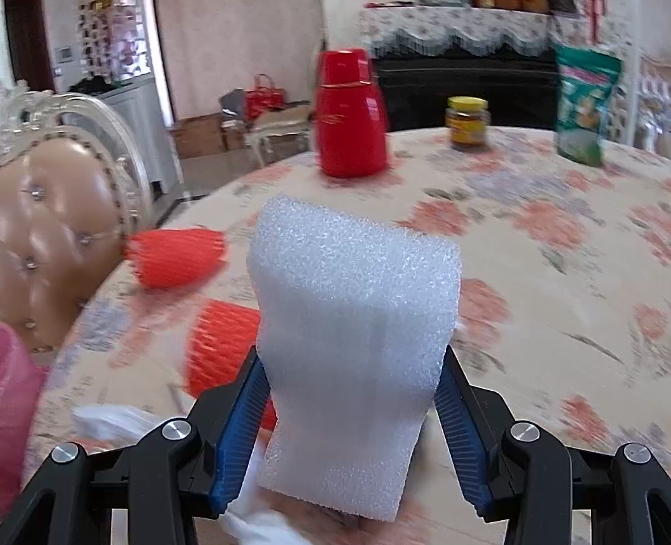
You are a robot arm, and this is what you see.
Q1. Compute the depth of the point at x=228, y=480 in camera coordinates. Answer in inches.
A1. 2.8 in

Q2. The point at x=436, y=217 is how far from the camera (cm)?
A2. 54.5 cm

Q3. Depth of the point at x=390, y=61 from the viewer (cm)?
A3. 213.6 cm

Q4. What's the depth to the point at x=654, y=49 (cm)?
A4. 199.6 cm

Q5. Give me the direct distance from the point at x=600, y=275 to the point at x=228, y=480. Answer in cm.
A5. 46.2 cm

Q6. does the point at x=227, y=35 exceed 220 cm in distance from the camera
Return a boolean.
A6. true

